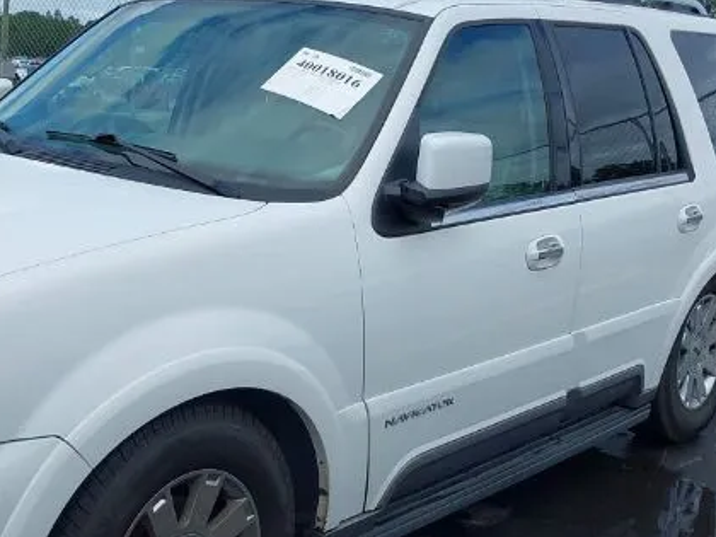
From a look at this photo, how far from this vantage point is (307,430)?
3.21 metres

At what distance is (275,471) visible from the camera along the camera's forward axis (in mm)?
3082

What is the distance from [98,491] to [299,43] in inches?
69.4

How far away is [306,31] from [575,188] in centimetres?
111

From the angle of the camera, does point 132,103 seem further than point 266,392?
Yes

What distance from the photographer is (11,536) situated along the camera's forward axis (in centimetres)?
245

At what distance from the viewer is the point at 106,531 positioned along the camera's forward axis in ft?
8.61

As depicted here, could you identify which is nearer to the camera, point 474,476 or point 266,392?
point 266,392

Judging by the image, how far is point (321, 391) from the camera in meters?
3.15

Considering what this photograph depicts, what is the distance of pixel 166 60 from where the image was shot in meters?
4.03

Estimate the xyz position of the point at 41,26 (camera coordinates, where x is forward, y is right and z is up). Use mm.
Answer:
(13873, -3705, 2841)

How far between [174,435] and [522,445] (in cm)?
179

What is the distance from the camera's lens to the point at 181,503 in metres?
2.91

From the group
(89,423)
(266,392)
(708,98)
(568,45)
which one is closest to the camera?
(89,423)

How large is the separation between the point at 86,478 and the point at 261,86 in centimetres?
154

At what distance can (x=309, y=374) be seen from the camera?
3.11 m

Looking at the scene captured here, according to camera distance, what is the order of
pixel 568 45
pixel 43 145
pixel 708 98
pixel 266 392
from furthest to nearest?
pixel 708 98 > pixel 568 45 > pixel 43 145 > pixel 266 392

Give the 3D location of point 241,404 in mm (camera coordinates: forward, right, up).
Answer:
(3041, -300, -350)

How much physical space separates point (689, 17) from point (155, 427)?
3.64 meters

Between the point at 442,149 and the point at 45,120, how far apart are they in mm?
1441

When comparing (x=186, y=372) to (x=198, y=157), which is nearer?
(x=186, y=372)

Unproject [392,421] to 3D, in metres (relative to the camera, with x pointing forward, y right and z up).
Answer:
(3.47, 0.10, -0.45)

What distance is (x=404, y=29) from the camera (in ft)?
12.5
